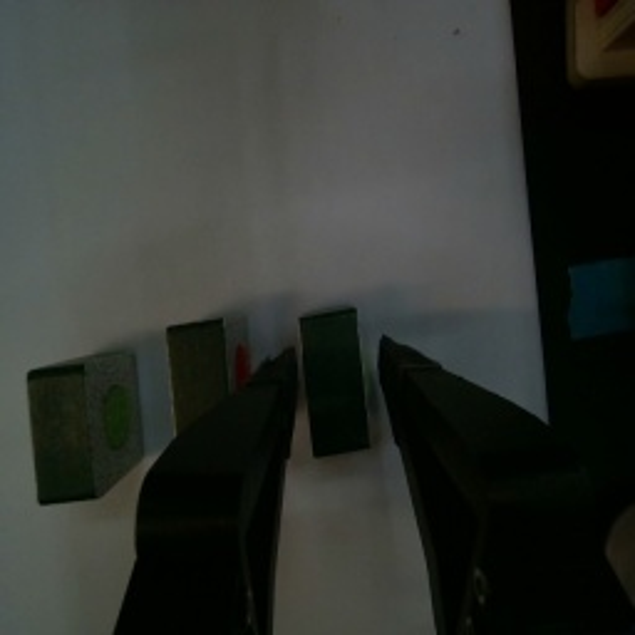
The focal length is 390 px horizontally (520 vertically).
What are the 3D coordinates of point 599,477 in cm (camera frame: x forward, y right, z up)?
(16.0, 11.6, -5.0)

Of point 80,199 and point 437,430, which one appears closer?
point 437,430

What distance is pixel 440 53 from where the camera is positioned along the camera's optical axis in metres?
0.164

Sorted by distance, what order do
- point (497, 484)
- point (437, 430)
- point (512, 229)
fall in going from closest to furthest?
point (497, 484) < point (437, 430) < point (512, 229)

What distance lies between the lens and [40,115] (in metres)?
0.167

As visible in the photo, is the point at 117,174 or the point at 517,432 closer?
the point at 517,432

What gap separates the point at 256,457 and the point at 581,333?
5.71 inches

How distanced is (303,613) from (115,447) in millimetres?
94

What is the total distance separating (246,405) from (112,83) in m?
0.136

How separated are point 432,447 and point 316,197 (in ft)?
0.326

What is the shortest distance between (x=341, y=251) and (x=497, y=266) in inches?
2.59

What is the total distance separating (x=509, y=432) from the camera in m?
0.081

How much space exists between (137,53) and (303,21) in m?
0.073

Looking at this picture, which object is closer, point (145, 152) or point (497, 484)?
point (497, 484)

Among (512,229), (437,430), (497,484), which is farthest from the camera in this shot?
(512,229)

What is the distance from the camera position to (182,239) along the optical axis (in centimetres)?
16.8

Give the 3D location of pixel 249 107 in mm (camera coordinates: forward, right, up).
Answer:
(167, -31, 68)

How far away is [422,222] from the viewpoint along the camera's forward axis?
0.166 meters

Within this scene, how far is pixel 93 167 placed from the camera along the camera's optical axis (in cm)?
16.9

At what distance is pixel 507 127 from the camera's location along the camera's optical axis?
16.1 cm

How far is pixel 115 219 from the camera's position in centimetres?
16.9

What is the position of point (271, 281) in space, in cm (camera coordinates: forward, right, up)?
(16.8, -2.1, 1.2)

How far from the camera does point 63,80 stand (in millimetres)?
167
